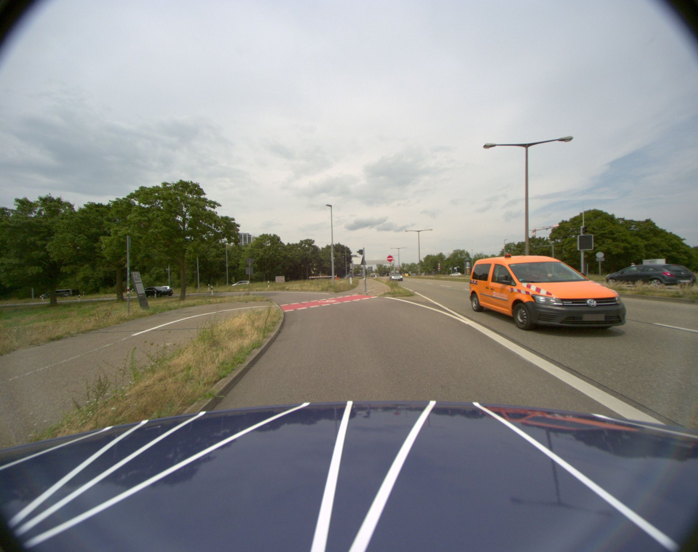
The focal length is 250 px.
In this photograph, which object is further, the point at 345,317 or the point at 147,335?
the point at 345,317

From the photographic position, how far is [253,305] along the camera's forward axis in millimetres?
15770

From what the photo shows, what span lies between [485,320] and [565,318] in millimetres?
2056

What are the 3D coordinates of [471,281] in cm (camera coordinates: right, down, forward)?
(414, 11, 838)

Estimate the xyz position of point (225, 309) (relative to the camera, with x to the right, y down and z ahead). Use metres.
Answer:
(-6.83, 1.70, 13.42)

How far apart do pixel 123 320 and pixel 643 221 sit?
7612 centimetres

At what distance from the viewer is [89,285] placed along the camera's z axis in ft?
181

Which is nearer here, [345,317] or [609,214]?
[345,317]

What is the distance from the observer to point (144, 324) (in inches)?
356

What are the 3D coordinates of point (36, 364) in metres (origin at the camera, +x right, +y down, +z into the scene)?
(-6.11, 1.67, 4.77)

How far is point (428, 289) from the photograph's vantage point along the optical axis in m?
21.7

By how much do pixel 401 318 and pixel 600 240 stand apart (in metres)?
51.9

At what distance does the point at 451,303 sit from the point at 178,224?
20.8 metres

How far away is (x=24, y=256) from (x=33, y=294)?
4339 cm

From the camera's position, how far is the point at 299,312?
11.9 meters

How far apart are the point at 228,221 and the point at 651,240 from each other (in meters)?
68.0

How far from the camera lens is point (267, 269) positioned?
2418 inches

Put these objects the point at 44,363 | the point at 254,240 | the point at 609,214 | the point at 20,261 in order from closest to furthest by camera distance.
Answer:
1. the point at 44,363
2. the point at 20,261
3. the point at 609,214
4. the point at 254,240

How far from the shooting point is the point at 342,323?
8921mm

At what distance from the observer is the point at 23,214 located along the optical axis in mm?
26544

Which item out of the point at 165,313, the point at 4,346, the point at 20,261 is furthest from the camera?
the point at 20,261

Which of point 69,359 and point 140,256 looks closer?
point 69,359

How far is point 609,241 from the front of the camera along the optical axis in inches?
1591
